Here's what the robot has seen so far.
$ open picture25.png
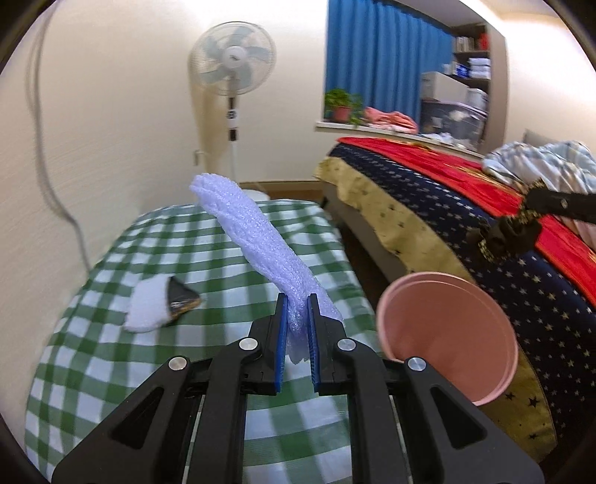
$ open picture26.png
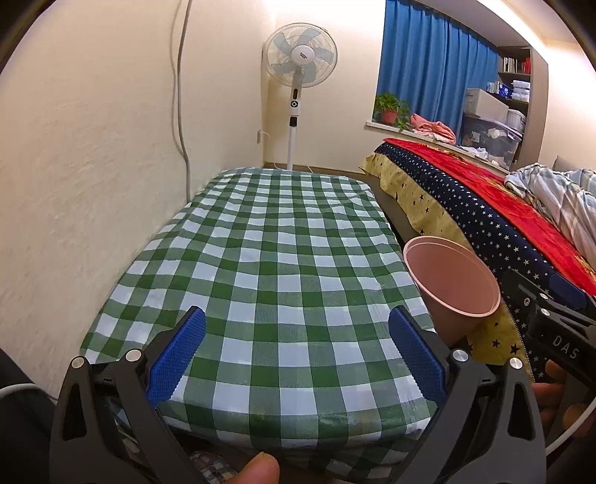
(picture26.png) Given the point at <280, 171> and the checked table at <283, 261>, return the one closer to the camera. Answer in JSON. {"result": "checked table at <283, 261>"}
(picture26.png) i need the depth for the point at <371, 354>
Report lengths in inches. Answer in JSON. {"result_in": 9.1}
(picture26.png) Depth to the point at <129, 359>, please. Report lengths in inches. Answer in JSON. {"result_in": 2.3}
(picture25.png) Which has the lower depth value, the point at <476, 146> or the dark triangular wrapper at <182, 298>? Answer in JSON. {"result": "dark triangular wrapper at <182, 298>"}
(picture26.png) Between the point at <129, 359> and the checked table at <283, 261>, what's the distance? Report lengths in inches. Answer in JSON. {"result_in": 11.9}
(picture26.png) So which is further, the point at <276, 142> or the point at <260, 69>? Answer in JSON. {"result": "point at <276, 142>"}
